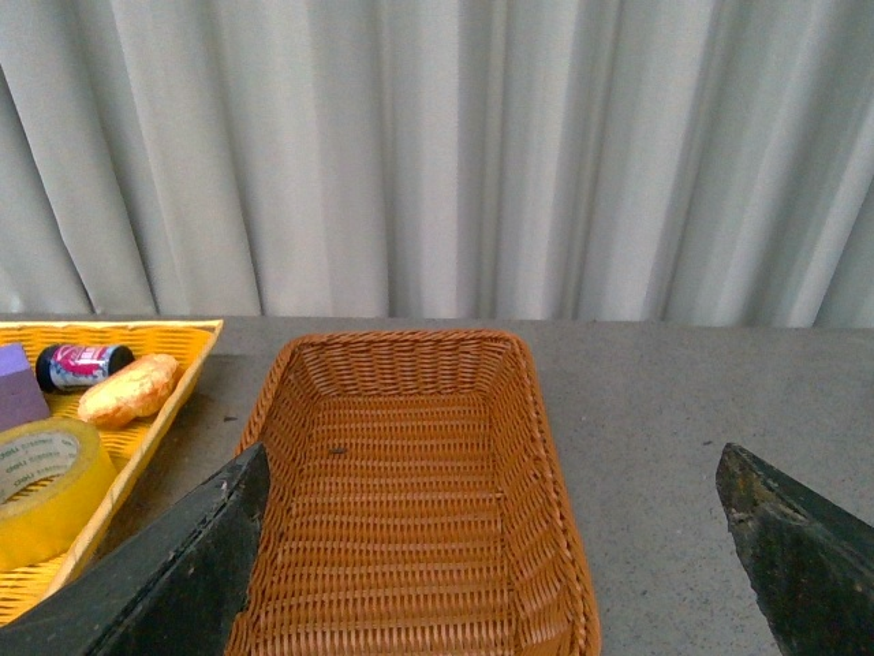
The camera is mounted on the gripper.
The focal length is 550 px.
To center the gripper on the tape seen at (x=41, y=522), go left or right?

left

Determine the axial distance between the fingertips and the brown basket seen at (x=419, y=533). Report lengths in metres. Number only.

0.198

Would moving the gripper 0.1 metres in its pointing direction leave it still before the tape seen at (x=41, y=522)?

Yes.

How should I move, left or right, to get my gripper in line with the brown basket seen at (x=419, y=533)?

left

In the wrist image, what vertical offset does the tape seen at (x=41, y=522) have from the end effector's pointing axis? Report lengths in metres. Number only. Positive means up.

-0.235

Up or down, and how much, to bring the fingers in line with the brown basket seen at (x=419, y=533) in the wrist camera picture? Report lengths in metres. Number only. Count up as positive.

-0.258

